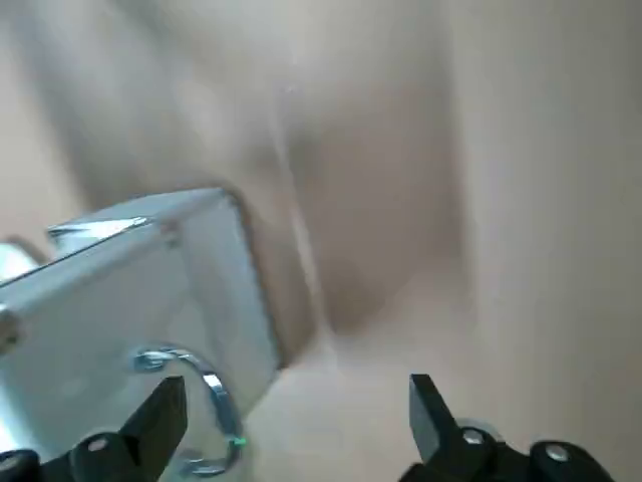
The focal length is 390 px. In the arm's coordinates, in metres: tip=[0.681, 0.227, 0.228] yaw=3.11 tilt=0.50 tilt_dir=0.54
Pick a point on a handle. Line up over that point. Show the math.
Handle: at (150, 358)
Spot straight below the gripper: (417, 220)
Gap right in the image ~ -0.165 m
Gap up in the image ~ -0.087 m
Image right, in the arm's axes = (cos(yaw), sin(yaw)) = (cos(3.11), sin(3.11)) = (-1.000, 0.032)
Image up, in the arm's axes = (-sin(yaw), cos(yaw)) = (-0.032, -1.000)
Move = gap right * image right + gap up * image up = -0.165 * (-1.000, 0.032) + (-0.087) * (-0.032, -1.000) = (0.168, 0.082) m
Target = tip + move = (0.681, 0.227) + (0.168, 0.082) = (0.849, 0.309) m
Distance to move = sqrt(0.168**2 + 0.082**2) = 0.187 m
Already lined up (within 0.02 m)? 0.187 >= 0.02, so no
